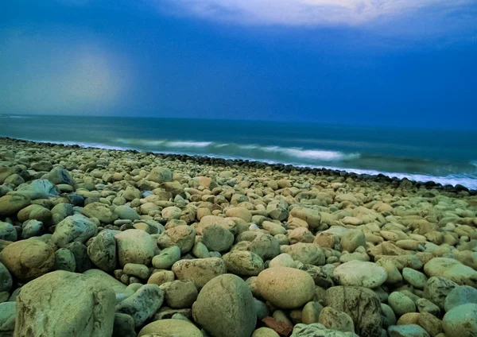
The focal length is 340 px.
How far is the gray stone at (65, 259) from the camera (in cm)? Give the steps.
Endpoints: (65, 247), (65, 270)
Real span ~ 12.4 cm
Span in pixels = 270 - 247 = 23 px
Depth = focal length * real span / span in pixels = 340 * 12.4 / 23 = 183.3 cm
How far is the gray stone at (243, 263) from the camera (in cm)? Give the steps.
Endpoints: (224, 263), (264, 263)
Real span ~ 24.5 cm
Span in pixels = 264 - 224 = 40 px
Depth = focal length * real span / span in pixels = 340 * 24.5 / 40 = 208.2 cm
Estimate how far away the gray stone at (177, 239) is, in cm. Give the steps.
Endpoints: (157, 239), (195, 239)
Real span ~ 26.0 cm
Span in pixels = 195 - 157 = 38 px
Depth = focal length * real span / span in pixels = 340 * 26.0 / 38 = 232.6 cm
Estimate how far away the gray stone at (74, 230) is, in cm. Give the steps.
Endpoints: (51, 237), (97, 226)
Real span ~ 29.8 cm
Span in pixels = sqrt((97 - 51)**2 + (237 - 226)**2) = 47 px
Depth = focal length * real span / span in pixels = 340 * 29.8 / 47 = 215.6 cm
